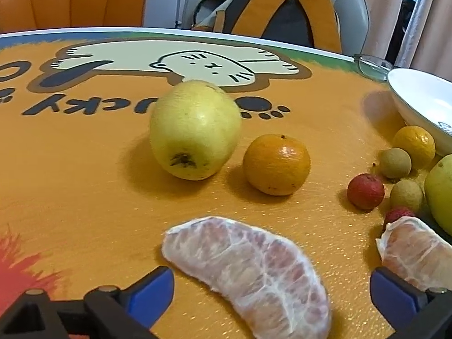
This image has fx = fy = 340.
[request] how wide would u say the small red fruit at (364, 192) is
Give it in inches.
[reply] Close to 1.0 inches.
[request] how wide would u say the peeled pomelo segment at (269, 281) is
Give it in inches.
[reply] Close to 1.7 inches.
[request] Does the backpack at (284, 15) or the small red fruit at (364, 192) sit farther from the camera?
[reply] Probably the backpack.
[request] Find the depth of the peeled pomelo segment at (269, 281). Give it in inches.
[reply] I'd estimate 6.1 inches.
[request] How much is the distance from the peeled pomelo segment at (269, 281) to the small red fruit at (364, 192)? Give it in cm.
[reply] Roughly 10.3 centimetres.
